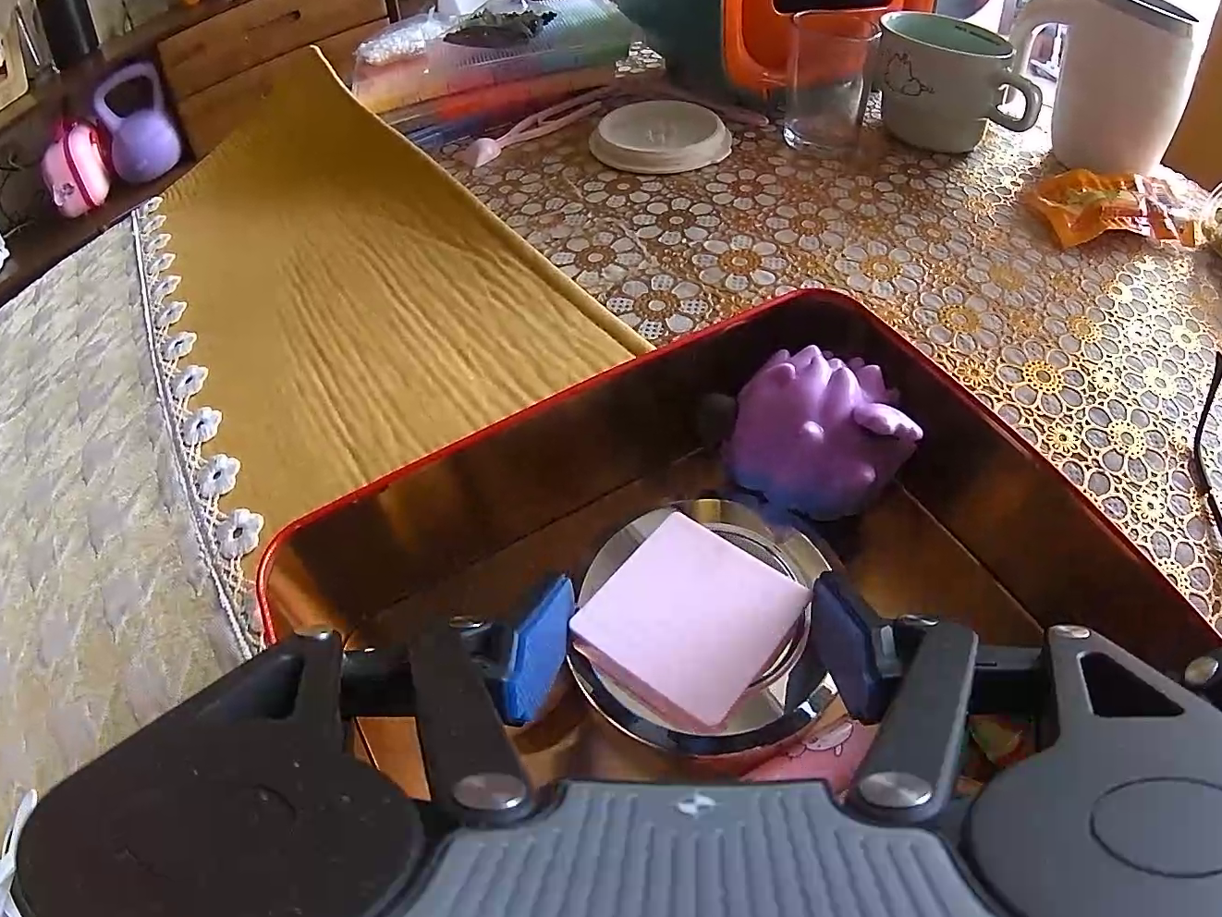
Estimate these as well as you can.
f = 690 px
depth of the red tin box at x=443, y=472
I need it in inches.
6.5in.

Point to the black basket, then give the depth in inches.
No black basket in this image.

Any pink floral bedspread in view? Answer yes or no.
No.

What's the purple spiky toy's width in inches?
2.0in.

